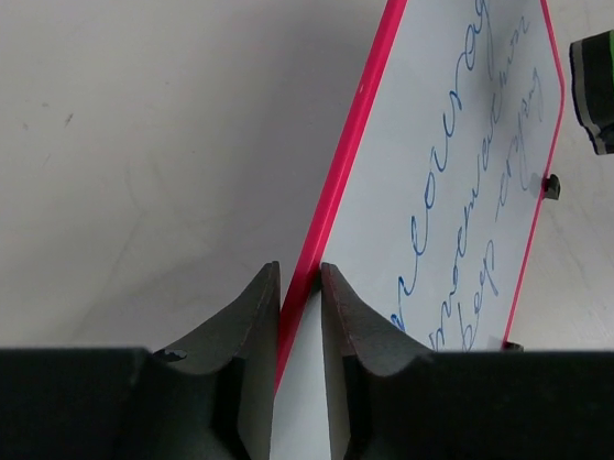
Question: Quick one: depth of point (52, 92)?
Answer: It's about 301 millimeters away.

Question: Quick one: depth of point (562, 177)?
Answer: It's about 406 millimeters away.

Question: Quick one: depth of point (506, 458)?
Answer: It's about 29 millimeters away.

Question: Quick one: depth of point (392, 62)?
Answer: It's about 165 millimeters away.

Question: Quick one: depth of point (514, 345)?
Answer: It's about 363 millimeters away.

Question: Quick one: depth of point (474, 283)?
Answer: It's about 271 millimeters away.

